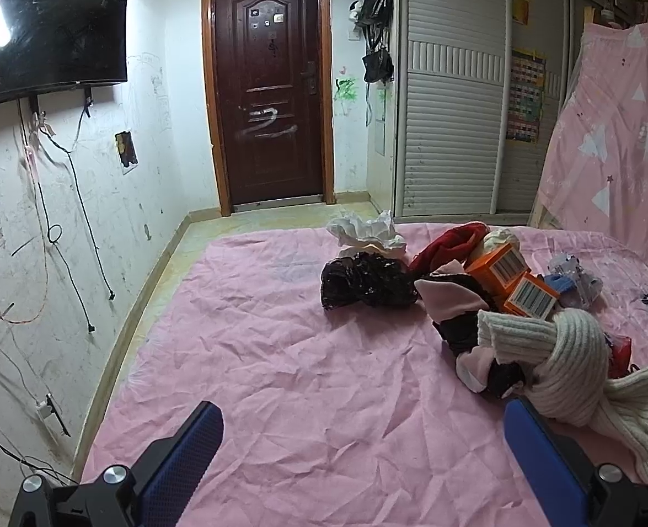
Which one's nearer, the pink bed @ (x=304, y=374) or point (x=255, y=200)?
pink bed @ (x=304, y=374)
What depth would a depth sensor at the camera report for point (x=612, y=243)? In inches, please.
13
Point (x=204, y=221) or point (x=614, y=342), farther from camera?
point (x=204, y=221)
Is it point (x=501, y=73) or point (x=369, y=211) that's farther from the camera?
point (x=369, y=211)
